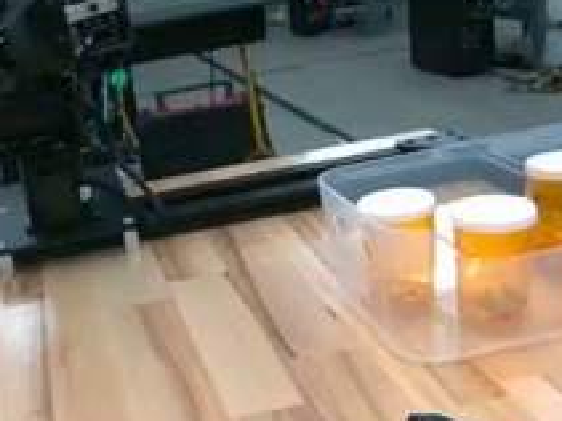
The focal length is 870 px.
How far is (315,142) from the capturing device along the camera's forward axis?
454.3 centimetres

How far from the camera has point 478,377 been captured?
48.3 centimetres

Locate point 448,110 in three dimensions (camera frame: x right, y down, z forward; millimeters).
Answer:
(845, -511, 4832)

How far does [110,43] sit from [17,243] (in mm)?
216

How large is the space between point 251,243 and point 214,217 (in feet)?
0.224

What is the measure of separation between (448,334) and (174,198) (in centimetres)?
36.8

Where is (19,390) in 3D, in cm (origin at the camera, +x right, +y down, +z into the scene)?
(-16.0, 10.9, 50.2)

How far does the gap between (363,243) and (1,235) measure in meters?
0.337

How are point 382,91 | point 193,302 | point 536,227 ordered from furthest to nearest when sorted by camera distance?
point 382,91, point 193,302, point 536,227

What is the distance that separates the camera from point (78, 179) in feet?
2.362

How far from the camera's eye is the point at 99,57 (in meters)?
0.571

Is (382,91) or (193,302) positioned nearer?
(193,302)

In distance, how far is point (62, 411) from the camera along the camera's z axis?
474 mm

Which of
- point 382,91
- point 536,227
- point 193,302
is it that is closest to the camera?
point 536,227

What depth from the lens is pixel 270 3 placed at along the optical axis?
1211 mm

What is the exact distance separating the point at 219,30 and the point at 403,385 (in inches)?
31.40

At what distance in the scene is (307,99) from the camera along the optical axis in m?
5.413

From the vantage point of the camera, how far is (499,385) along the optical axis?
47.2cm

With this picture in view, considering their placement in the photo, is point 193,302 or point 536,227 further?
point 193,302

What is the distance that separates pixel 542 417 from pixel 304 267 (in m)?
0.240

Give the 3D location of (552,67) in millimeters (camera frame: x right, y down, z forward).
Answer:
(1434, -758, 5120)

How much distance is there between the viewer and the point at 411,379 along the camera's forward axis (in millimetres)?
485
